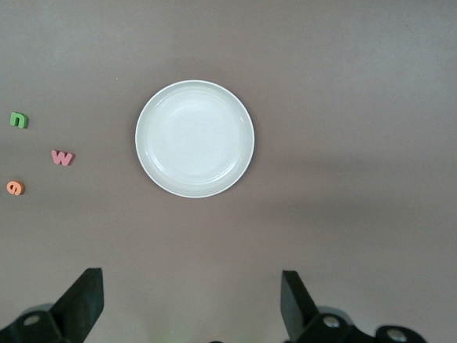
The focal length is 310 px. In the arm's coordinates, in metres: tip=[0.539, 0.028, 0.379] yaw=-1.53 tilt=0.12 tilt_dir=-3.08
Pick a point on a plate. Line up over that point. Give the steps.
Plate: at (194, 127)
Where the gripper would land: (205, 151)
Gap right in the picture ~ -0.018 m
Gap up in the picture ~ 0.041 m
Picture right, in the arm's axes = (cos(yaw), sin(yaw)) = (cos(-1.53), sin(-1.53)) = (0.041, -0.999)
Picture up, in the arm's axes = (-sin(yaw), cos(yaw)) = (0.999, 0.041)
Move = gap right * picture right + gap up * picture up = -0.018 * (0.041, -0.999) + 0.041 * (0.999, 0.041) = (0.040, 0.020) m
Target = tip + move = (0.539, 0.028) + (0.040, 0.020) = (0.579, 0.048) m
Length of the move = sqrt(0.040**2 + 0.020**2) = 0.045 m
Lined up before moving (within 0.02 m)? 0.045 >= 0.02, so no
